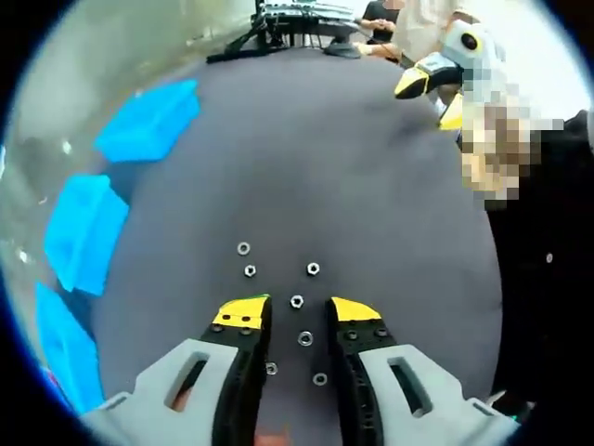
how far away is the dark counter at (371, 186) from the camera in this shot
Roughly is fine. Reply in plain English. The camera sees the dark counter at (371, 186) at a depth of 169 millimetres.
please estimate depth for point (225, 234)
Roughly is fine. Reply in plain English. Looking through the camera, point (225, 234) is about 145 millimetres away.
What's the straight distance from the dark counter at (371, 186) over to the washer at (305, 338)? Roughly is fine. Reply in plain English. In the real scene, the dark counter at (371, 186) and the washer at (305, 338) are separated by 136 millimetres, point to point.
What's the depth of the washer at (305, 338) in this frame? Roughly is fine. Reply in plain English. The washer at (305, 338) sits 111 millimetres from the camera.
checking depth order, point (343, 51) or the nut at (296, 301) nearer the camera? Reply in plain English. Of point (343, 51) and the nut at (296, 301), the lower depth value goes to the nut at (296, 301).
I'd like the distance from the camera to point (305, 278). Roughly is fine. Reply in plain English. Point (305, 278) sits 131 millimetres from the camera.
does point (361, 109) exceed 500 millimetres in distance from the camera
Write 1 for yes and 0 for no. 0
For the log: distance between the nut at (296, 301) and point (343, 51)? Roughly is fine. Reply in plain English. The straight-line distance between the nut at (296, 301) and point (343, 51) is 551 millimetres.
